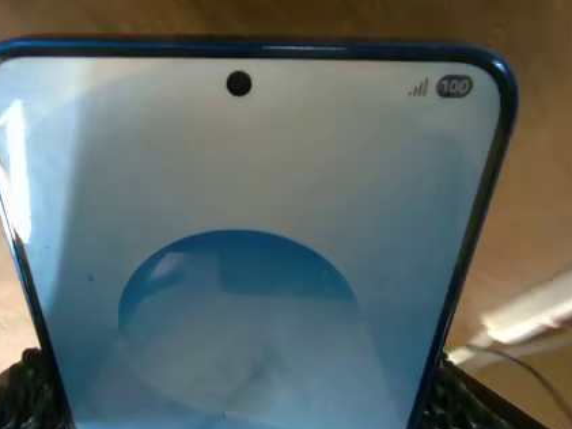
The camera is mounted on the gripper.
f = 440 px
The surface at (522, 270) sits 0.372 meters from the camera.
The surface at (242, 141) sits 0.063 meters from the camera.
The surface at (439, 35) sits 0.132 meters from the camera.
The surface at (330, 416) sits 0.091 meters from the camera.
